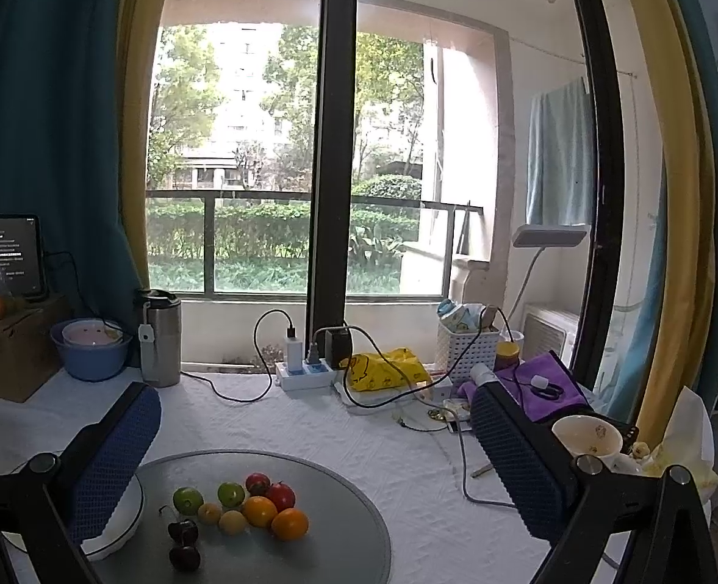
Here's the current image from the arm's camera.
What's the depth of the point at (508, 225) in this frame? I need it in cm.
It's about 226.0 centimeters away.
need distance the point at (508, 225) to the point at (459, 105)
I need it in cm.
Approximately 80.7 centimeters.
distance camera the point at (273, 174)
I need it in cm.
Maybe 182.8 centimeters.
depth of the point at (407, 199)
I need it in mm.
It's 2221 millimeters away.
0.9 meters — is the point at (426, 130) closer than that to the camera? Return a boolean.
false
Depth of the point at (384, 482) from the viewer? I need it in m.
0.416 meters or so.
